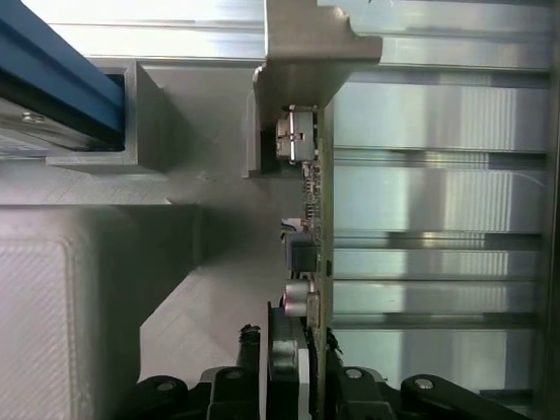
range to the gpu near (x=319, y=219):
12 centimeters
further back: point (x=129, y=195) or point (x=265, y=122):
point (x=129, y=195)
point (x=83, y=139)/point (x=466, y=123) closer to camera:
point (x=83, y=139)
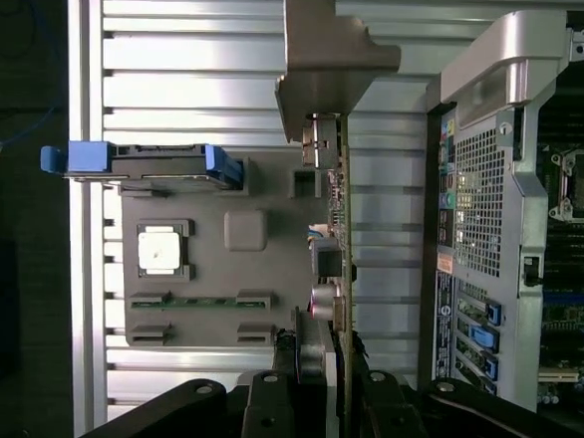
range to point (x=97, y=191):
43 centimeters
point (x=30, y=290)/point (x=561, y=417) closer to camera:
point (x=561, y=417)
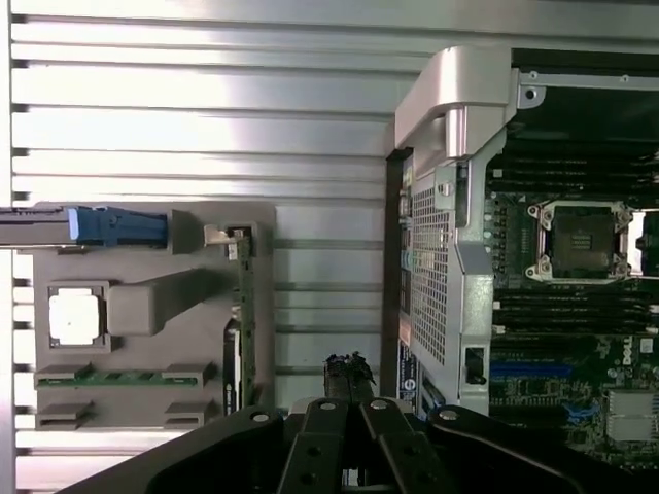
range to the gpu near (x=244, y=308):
30 centimeters
